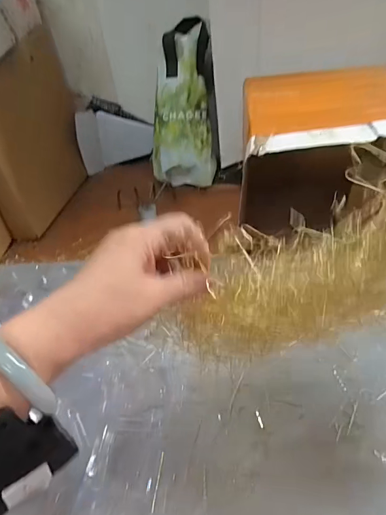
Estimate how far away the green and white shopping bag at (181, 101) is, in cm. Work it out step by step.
Edge pixels: (185, 18), (185, 185)
Actual size ≈ 34.2 cm
Apparent size = 185 - 18 = 167 px
Focal length ≈ 380 px
Distance = focal length · actual size / apparent size = 380 · 34.2 / 167 = 77.8 cm
